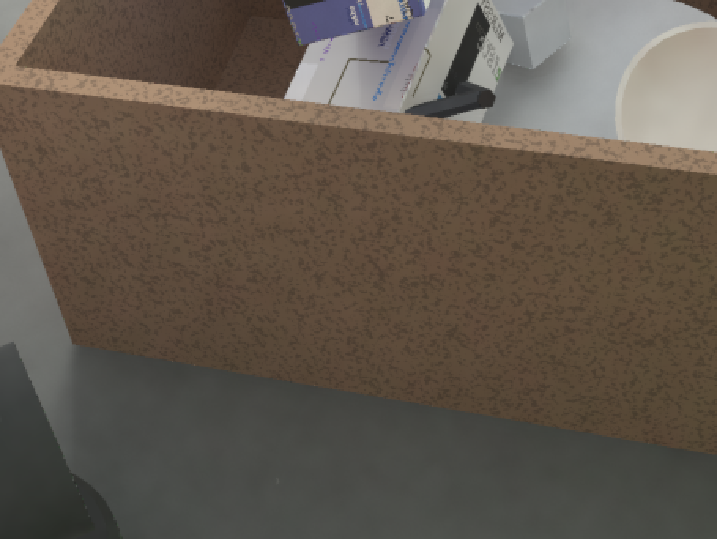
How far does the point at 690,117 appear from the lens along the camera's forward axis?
20.66 inches

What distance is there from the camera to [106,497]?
494 millimetres

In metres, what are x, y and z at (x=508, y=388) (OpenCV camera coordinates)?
(0.069, 0.055, 0.498)

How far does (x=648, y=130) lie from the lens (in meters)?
0.52

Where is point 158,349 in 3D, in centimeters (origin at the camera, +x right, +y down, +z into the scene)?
(-10.1, 4.0, 53.9)

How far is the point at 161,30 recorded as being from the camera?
22.90 inches

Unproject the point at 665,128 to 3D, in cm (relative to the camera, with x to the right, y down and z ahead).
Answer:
(14.7, -6.7, 52.3)

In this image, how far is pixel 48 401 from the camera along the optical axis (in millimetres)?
531

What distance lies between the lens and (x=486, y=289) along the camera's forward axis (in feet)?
1.48

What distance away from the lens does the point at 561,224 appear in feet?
1.36

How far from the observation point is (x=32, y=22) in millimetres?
452

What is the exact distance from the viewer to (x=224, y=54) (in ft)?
2.27
